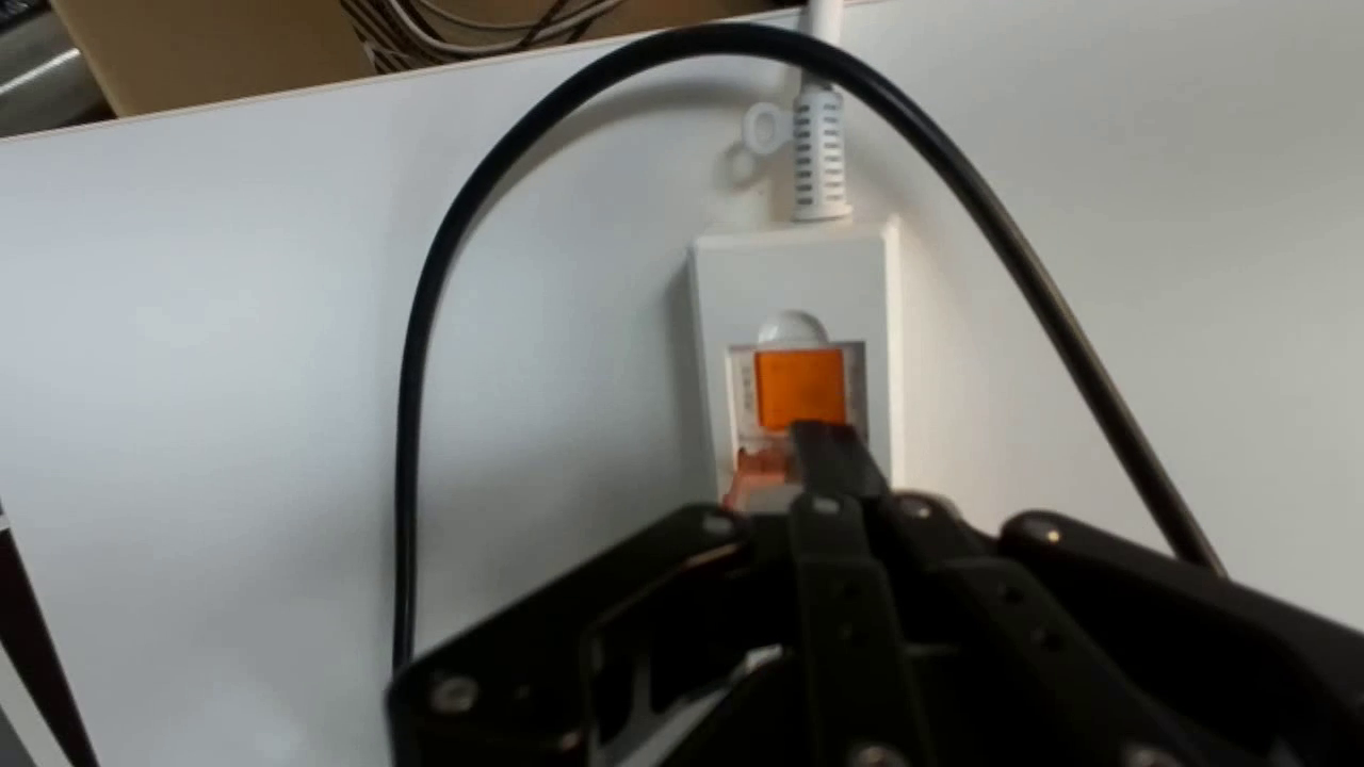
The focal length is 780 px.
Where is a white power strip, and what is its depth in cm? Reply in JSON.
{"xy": [797, 283], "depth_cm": 17.7}
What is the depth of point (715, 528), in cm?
11.9
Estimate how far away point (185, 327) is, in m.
0.28
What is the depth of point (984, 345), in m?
0.21
